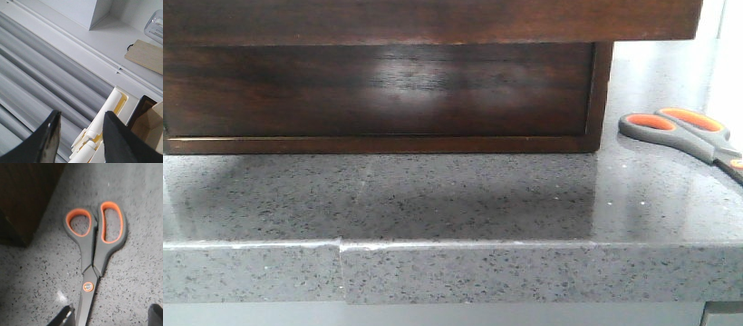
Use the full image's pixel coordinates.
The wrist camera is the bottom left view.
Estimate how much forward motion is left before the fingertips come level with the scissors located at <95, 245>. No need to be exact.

About 5 in.

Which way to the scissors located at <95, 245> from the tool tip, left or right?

Left.

